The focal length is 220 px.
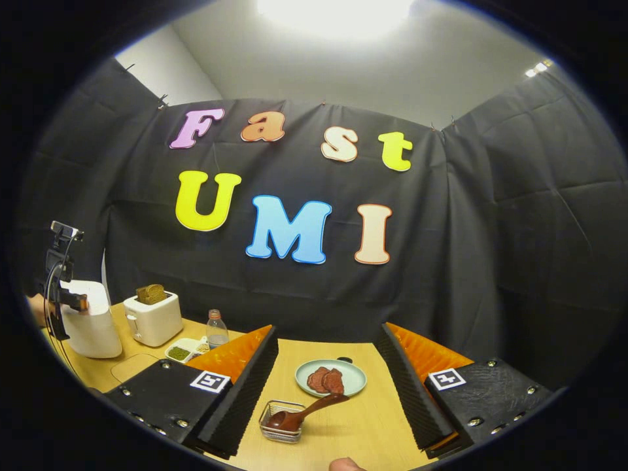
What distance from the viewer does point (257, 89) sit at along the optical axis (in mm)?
1970

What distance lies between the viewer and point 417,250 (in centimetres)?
88.1

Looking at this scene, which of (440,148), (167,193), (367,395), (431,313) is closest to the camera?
(367,395)

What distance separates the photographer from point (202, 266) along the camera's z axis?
85.7 cm

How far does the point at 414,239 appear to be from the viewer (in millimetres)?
899

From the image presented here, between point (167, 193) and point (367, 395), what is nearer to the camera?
point (367, 395)

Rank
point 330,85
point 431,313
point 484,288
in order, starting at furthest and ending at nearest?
point 330,85, point 431,313, point 484,288

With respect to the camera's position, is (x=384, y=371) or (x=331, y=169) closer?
(x=384, y=371)

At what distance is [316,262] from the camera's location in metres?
0.880

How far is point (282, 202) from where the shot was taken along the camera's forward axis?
0.919 meters

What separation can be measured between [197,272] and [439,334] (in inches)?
43.25

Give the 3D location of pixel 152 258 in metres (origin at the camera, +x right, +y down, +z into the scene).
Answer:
(-0.821, 0.123, 0.822)

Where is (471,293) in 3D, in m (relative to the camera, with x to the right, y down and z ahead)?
(0.612, 0.258, 0.625)

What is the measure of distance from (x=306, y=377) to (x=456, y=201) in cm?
102.3

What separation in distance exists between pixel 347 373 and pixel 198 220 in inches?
35.83

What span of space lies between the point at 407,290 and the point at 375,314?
19.3 cm

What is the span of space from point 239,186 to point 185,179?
1.002 ft

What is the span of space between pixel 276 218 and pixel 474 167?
101.4 cm

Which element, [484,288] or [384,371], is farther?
[484,288]

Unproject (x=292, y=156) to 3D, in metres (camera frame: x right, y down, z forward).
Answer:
(-0.108, -0.440, 0.961)

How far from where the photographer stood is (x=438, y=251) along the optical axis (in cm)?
83.3

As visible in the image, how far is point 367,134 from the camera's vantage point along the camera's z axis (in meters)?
1.023

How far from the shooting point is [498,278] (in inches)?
20.86
